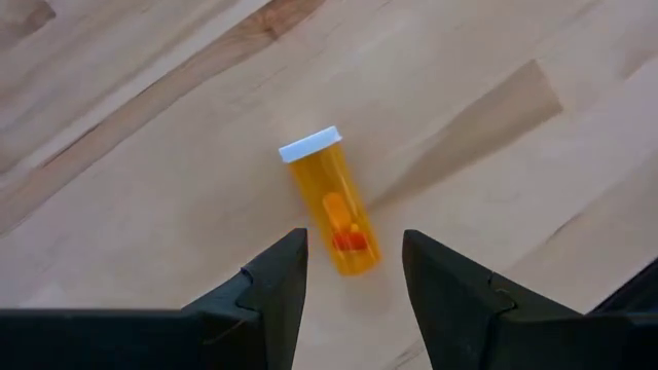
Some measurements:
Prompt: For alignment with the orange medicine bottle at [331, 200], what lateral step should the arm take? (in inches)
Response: left 0.4 in

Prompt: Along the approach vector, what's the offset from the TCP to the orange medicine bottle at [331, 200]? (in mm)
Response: 44 mm

